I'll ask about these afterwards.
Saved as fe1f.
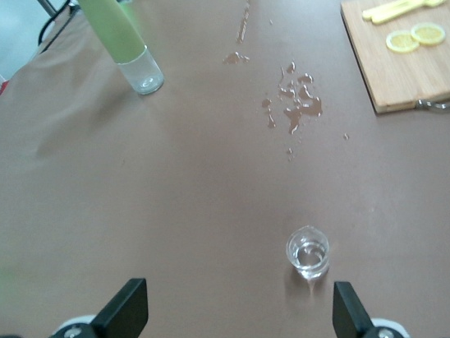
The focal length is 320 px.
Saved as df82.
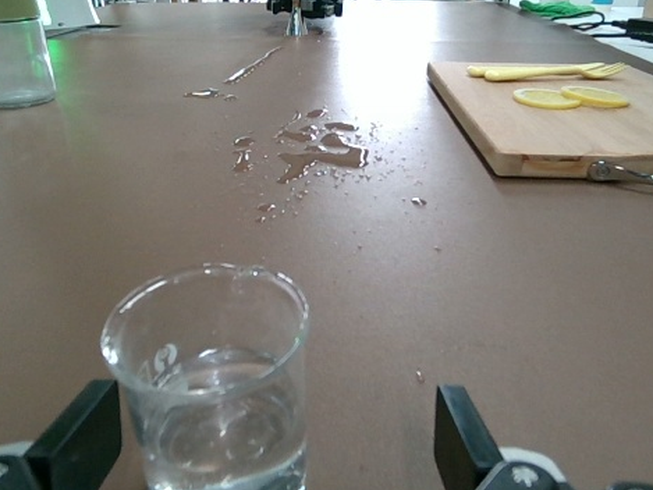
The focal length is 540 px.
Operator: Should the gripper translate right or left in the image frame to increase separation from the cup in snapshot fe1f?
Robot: left
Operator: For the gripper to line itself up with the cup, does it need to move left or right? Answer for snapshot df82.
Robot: left
